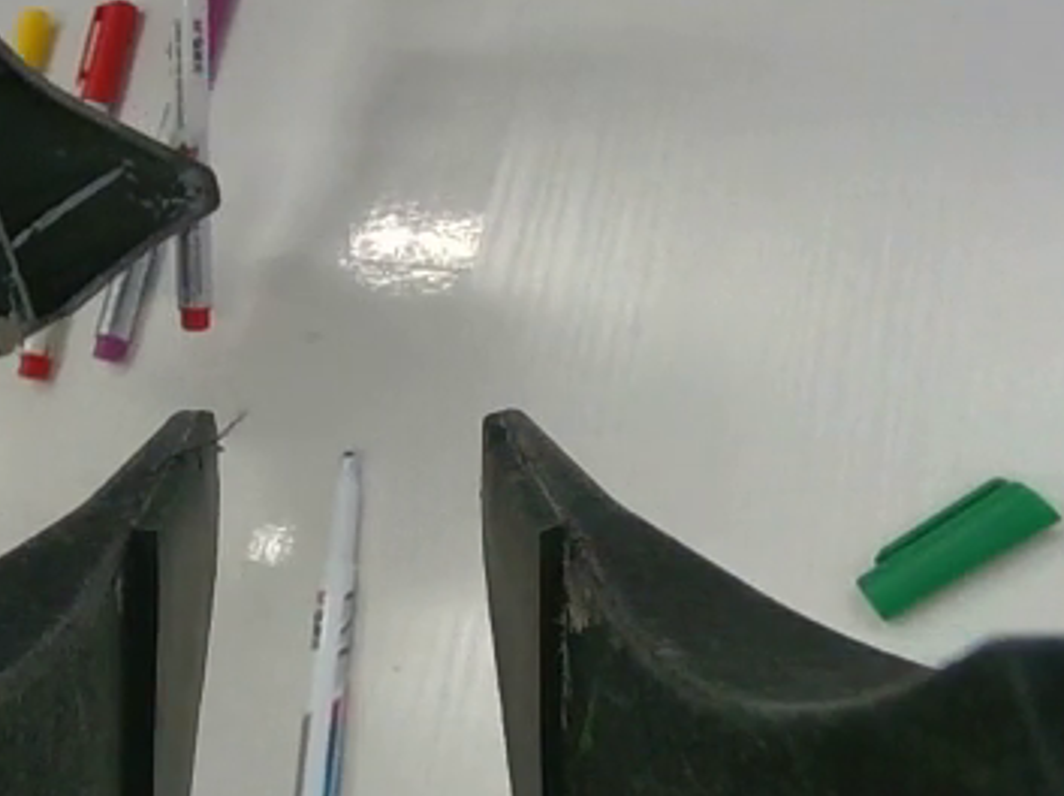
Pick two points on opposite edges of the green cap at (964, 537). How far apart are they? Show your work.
Actual size ≈ 4.1 cm
Endpoints: (866, 596), (1039, 492)
Size in pixels = sqrt((1039 - 866)^2 + (596 - 492)^2) = 202 px
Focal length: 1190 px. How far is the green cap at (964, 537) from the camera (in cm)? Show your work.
Depth = focal length * actual size / size in pixels = 1190 * 4.1 / 202 = 24.2 cm
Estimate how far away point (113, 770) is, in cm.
8.4
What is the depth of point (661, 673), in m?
0.068
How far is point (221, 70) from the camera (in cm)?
40.4
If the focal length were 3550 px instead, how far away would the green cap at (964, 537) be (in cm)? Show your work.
Depth = focal length * actual size / size in pixels = 3550 * 4.1 / 202 = 72.1 cm
